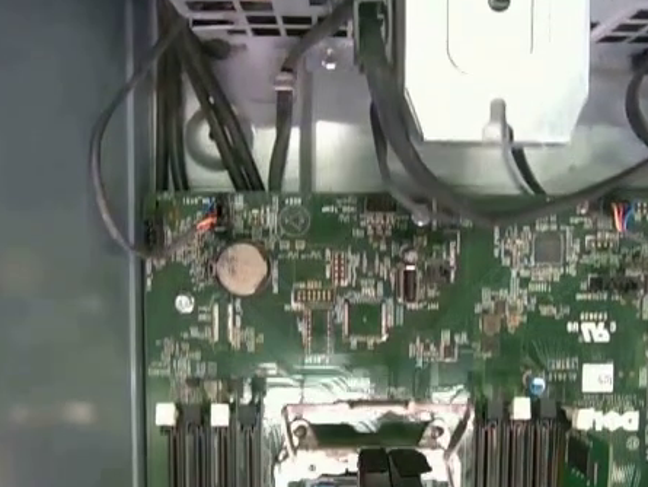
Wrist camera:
**Need the camera-distance difference: point column 293, row 26 minus point column 0, row 73. In m, please. A rough figure will do.**
0.08 metres

**Judging from the image, how far is point column 169, row 95 from point column 223, row 241, in m? A rough figure will do.**
0.07 metres

**What's the 3D distance point column 149, row 82 to point column 0, row 73, in m? A rough figure will do.**
0.10 metres

**Tell me the distance from the viewpoint to point column 136, row 352. In m, please. A rough figure will do.**
0.23 metres

**Is it more than 0.1 metres from the camera to point column 223, row 241?**
yes

**Work out how far point column 136, row 352 is from point column 293, row 26. In m, please. A rough figure will do.**
0.14 metres

